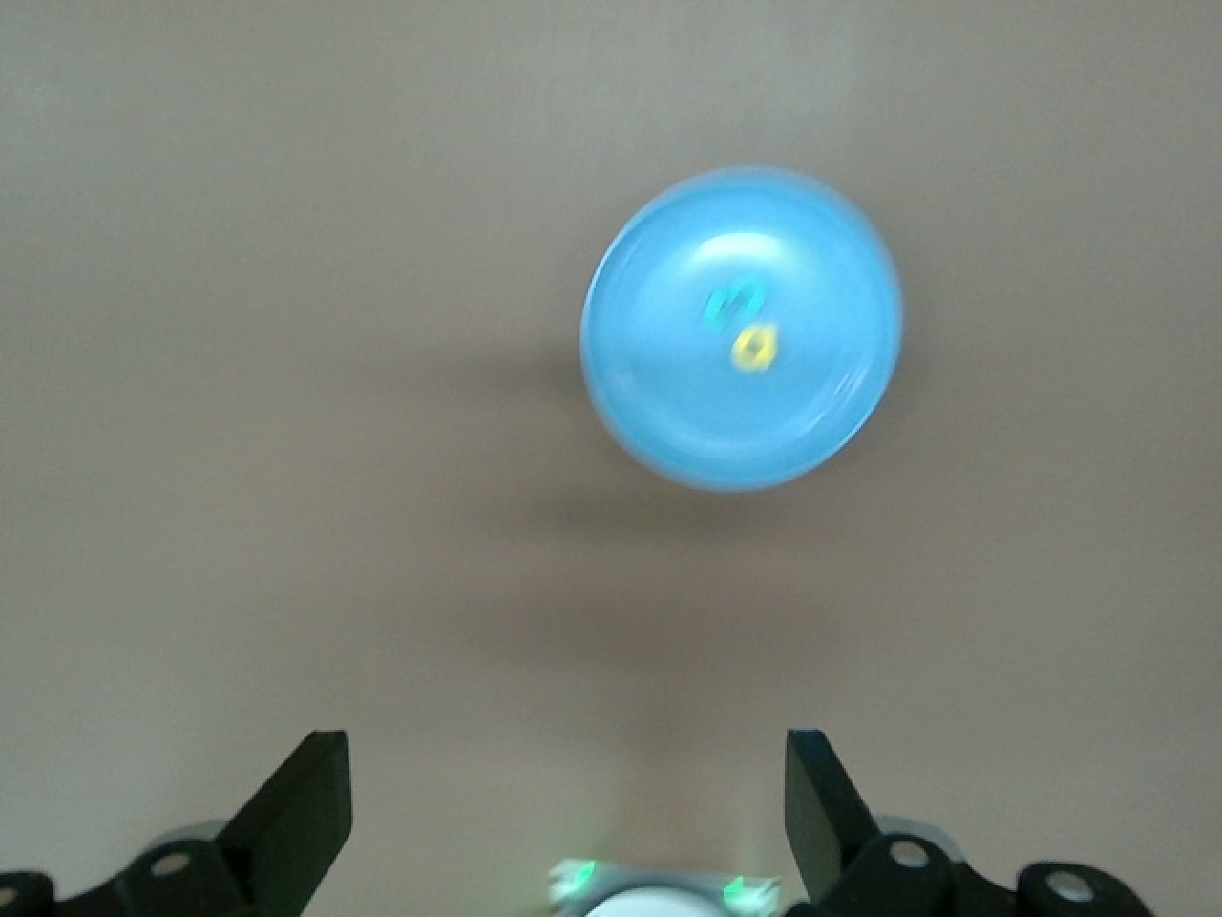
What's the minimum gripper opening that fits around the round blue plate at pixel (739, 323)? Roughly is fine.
I'd put it at 8 inches.
